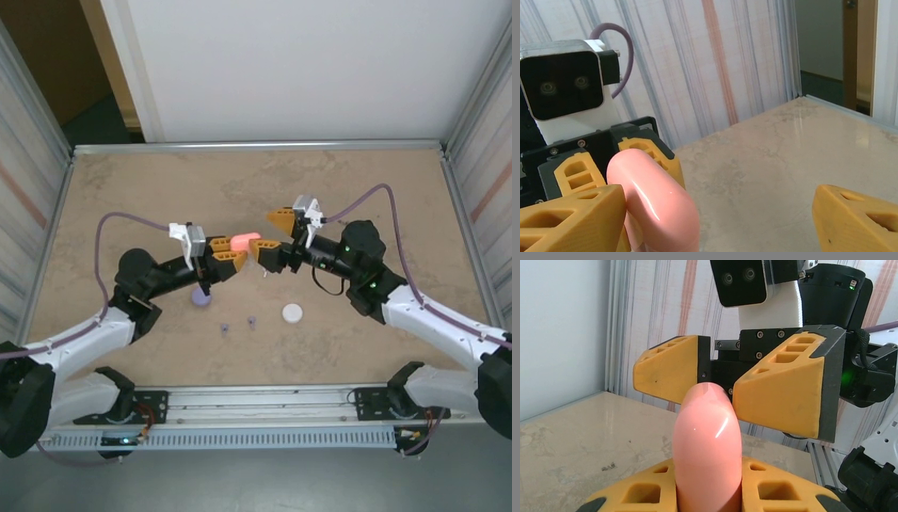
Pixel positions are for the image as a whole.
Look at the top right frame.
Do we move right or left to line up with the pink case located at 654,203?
For the pink case located at 654,203, it's left.
